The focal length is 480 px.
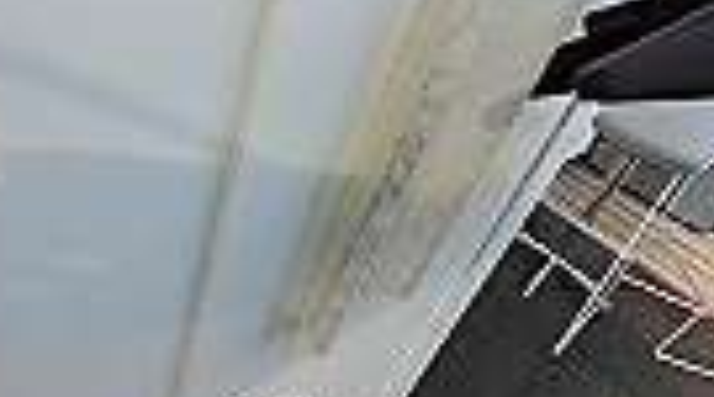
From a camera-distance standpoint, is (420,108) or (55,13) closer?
(55,13)

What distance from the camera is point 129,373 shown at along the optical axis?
21.8 centimetres

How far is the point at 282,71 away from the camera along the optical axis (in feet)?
0.573

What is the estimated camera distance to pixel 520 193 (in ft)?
1.728

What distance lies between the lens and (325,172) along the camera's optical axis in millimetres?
229

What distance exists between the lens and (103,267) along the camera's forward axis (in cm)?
17.2

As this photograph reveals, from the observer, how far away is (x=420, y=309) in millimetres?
536

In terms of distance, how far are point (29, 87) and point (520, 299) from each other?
2056 millimetres

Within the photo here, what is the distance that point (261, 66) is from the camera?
0.547ft

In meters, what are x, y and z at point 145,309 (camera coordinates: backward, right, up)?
(-0.200, -0.090, -0.048)

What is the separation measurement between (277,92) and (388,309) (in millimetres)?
310

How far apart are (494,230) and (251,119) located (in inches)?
16.92

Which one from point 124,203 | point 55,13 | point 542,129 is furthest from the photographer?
point 542,129

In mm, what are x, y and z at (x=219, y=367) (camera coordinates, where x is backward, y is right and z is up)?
(-275, -81, -100)

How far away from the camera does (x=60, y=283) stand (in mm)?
162

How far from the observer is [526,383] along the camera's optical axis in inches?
61.98

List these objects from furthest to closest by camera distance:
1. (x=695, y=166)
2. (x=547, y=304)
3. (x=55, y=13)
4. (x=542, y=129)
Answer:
(x=547, y=304)
(x=695, y=166)
(x=542, y=129)
(x=55, y=13)

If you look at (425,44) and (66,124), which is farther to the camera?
(425,44)

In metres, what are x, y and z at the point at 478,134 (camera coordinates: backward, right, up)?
(-0.257, 0.065, 0.034)

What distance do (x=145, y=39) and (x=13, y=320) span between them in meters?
0.104

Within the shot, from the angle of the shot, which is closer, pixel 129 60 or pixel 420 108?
pixel 129 60

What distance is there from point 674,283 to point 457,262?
8.502 feet

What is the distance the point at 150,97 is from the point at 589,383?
1904mm
